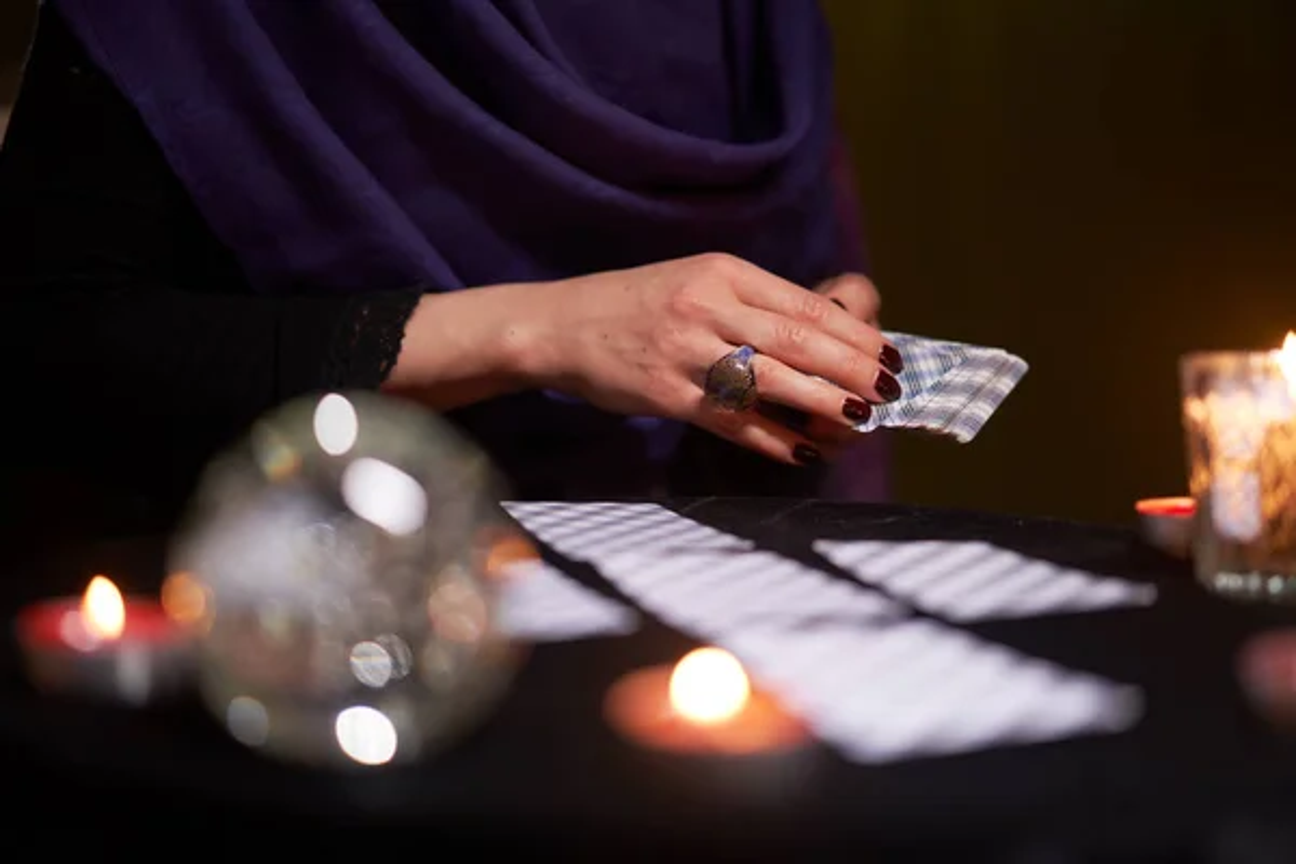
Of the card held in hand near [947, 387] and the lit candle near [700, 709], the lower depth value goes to the lit candle.
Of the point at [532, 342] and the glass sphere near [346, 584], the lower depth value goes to the glass sphere near [346, 584].
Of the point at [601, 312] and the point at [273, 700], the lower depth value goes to the point at [273, 700].
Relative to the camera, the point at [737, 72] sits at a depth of 115.3cm.
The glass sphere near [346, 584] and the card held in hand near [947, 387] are 34.7cm apart.
